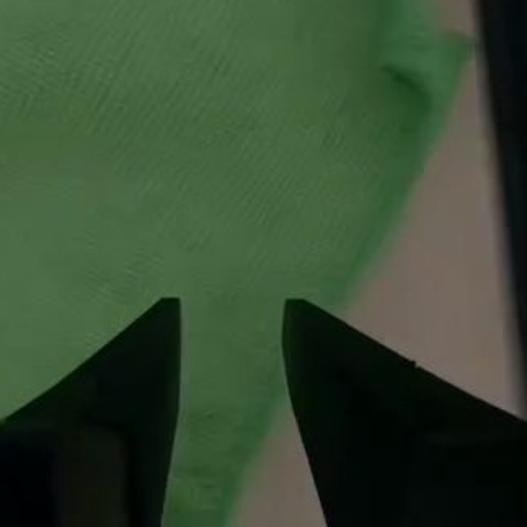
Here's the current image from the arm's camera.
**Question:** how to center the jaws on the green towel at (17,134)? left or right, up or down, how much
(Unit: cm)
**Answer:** Left: 5.2 cm / up: 3.6 cm.

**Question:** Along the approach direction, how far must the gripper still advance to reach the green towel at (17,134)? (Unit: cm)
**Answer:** 2.9 cm.

